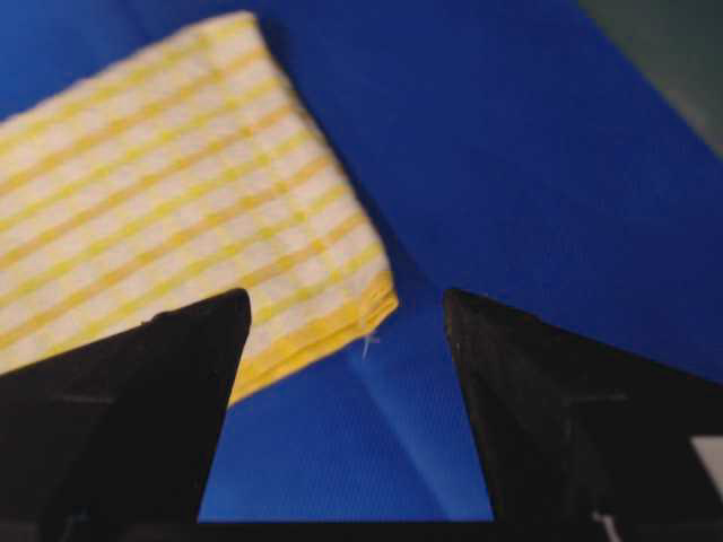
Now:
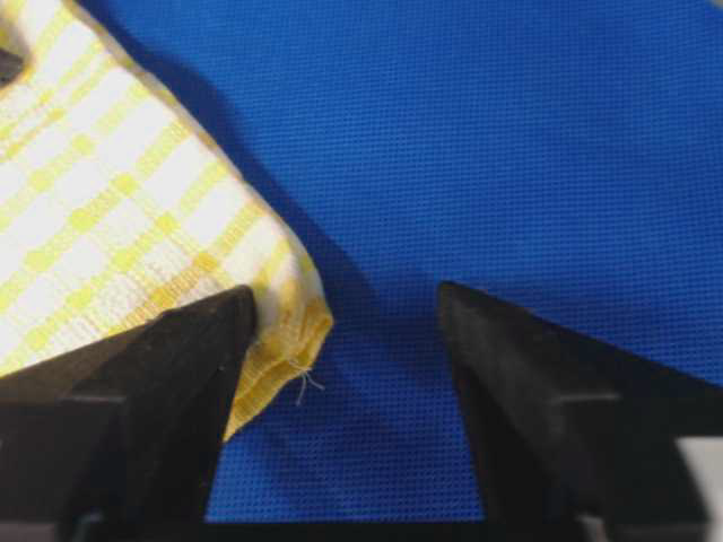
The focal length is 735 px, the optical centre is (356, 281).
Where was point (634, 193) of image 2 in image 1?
[608, 263]
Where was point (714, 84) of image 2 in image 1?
[676, 204]
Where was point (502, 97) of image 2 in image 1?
[534, 184]
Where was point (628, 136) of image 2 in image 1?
[612, 226]
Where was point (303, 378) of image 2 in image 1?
[366, 340]
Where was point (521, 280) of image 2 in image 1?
[523, 303]
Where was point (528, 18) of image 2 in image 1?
[562, 137]
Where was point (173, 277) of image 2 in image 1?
[298, 253]
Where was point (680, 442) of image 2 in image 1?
on the gripper
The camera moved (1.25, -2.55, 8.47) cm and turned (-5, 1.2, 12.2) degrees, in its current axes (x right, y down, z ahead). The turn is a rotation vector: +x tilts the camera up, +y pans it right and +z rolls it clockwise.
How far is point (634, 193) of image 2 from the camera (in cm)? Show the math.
Match in image 1: (608, 263)
Lens distortion: small
Corrected for the turn = (608, 263) rotated by (5, -1.2, -12.2) degrees = (577, 148)
Shift in x = 577 - 634 = -57 px
Pixels from centre = 577 - 356 = 221 px
Depth = (focal length * move right - pixels from centre * move ahead) / shift = (735 * 1.25 - 221 * 8.47) / (-57) = (918.75 - 1871.87) / (-57) = -953.12 / (-57) = 16.7 cm
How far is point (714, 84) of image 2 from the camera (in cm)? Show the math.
Match in image 1: (676, 204)
Lens distortion: small
Corrected for the turn = (676, 204) rotated by (5, -1.2, -12.2) degrees = (633, 75)
Shift in x = 633 - 714 = -81 px
Pixels from centre = 633 - 356 = 277 px
Depth = (focal length * move right - pixels from centre * move ahead) / shift = (735 * 1.25 - 277 * 8.47) / (-81) = (918.75 - 2346.19) / (-81) = -1427.44 / (-81) = 17.6 cm
